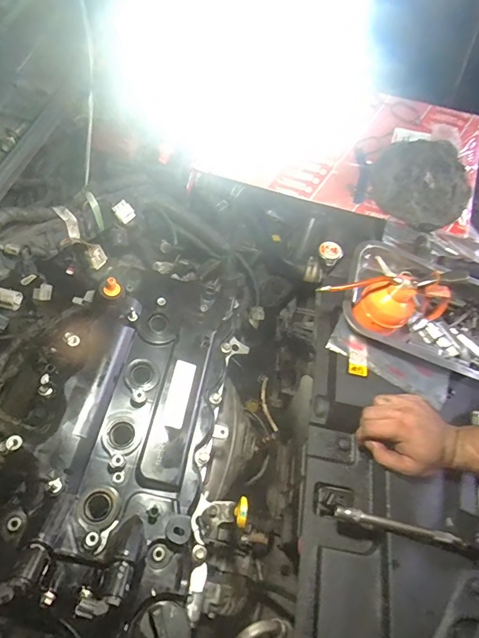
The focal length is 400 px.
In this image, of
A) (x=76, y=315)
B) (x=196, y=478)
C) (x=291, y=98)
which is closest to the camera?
(x=196, y=478)

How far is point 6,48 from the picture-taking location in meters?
0.568

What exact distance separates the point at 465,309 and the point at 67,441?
62.2 centimetres

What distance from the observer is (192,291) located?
604 millimetres

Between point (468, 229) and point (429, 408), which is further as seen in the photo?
point (468, 229)

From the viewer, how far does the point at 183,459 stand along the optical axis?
1.582 ft

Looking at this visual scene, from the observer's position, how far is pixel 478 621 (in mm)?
447

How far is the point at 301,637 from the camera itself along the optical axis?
1.496 feet

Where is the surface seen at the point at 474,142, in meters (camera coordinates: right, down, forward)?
(0.479, -0.359, 0.808)

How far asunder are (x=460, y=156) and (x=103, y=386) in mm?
799

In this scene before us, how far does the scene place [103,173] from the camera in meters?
0.644

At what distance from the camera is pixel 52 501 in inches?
16.91

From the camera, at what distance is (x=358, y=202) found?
78.0 centimetres

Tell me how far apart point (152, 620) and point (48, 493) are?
0.164m

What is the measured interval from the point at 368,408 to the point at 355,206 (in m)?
0.423

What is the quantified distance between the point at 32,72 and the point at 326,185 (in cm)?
53.4

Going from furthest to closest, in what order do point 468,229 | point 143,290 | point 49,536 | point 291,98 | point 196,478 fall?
point 291,98 → point 468,229 → point 143,290 → point 196,478 → point 49,536

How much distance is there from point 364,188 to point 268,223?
0.199m

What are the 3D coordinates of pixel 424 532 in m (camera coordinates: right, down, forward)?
(0.218, 0.251, 0.475)

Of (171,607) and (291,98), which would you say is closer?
(171,607)

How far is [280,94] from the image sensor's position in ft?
3.237

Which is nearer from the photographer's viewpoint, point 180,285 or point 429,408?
point 429,408

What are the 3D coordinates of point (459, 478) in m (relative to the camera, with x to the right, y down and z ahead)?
(0.291, 0.212, 0.533)
